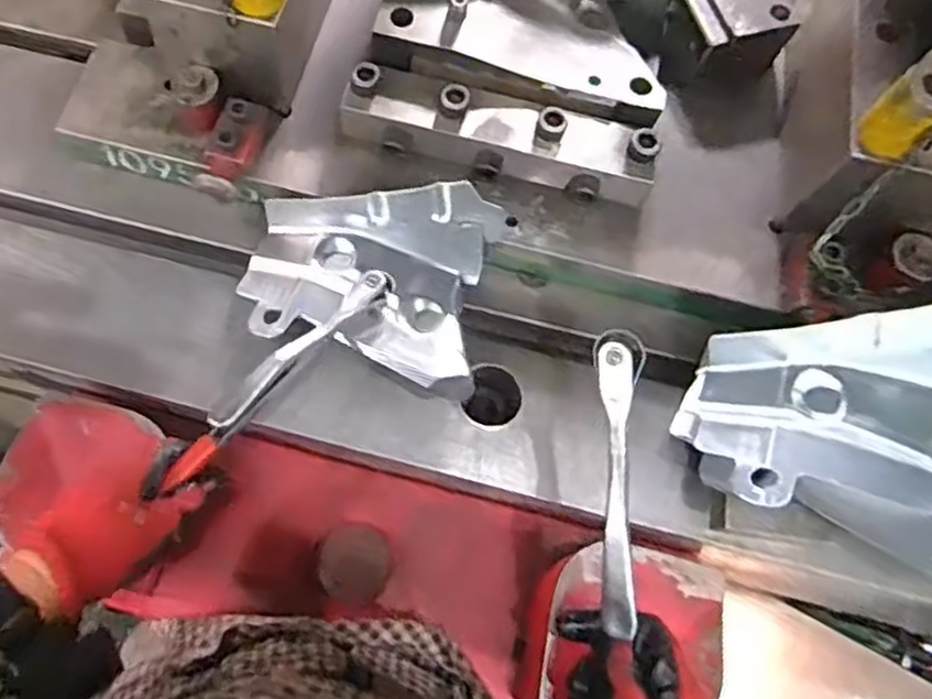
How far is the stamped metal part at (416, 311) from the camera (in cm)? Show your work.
Edge pixels: (235, 291), (466, 355)
True size: about 19.3 cm
Size in the image = sqrt((466 - 235)^2 + (355 - 291)^2) = 240 px
Focal length: about 760 px
Distance from the camera = focal length * true size / size in the image = 760 * 19.3 / 240 = 61.1 cm
